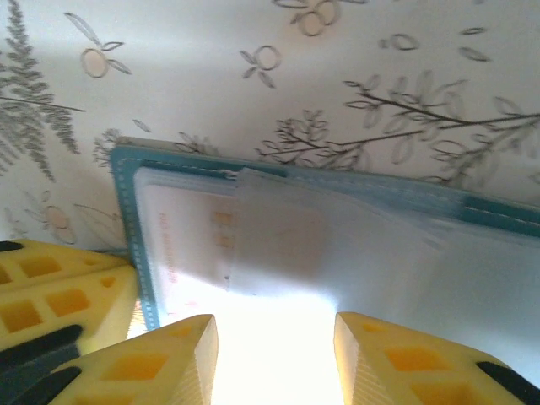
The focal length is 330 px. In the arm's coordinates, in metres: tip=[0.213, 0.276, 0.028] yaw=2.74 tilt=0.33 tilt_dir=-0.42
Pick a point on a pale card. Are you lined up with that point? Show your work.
Pale card: pixel (190, 240)
Spot straight below the gripper: (283, 310)
Gap right in the image: about -0.031 m
Gap up in the image: about 0.018 m
Image right, in the arm's axes = (cos(yaw), sin(yaw)) = (cos(2.74), sin(2.74)) = (-0.920, 0.391)
Image up, in the arm's axes = (-sin(yaw), cos(yaw)) = (-0.391, -0.920)
Move = gap right * image right + gap up * image up = -0.031 * (-0.920, 0.391) + 0.018 * (-0.391, -0.920) = (0.021, -0.029) m
New position = tip + move = (0.213, 0.276) + (0.021, -0.029) = (0.234, 0.247) m
Length of the move = sqrt(0.021^2 + (-0.029)^2) = 0.036 m
Lined up (within 0.02 m)? 0.036 >= 0.02, so no
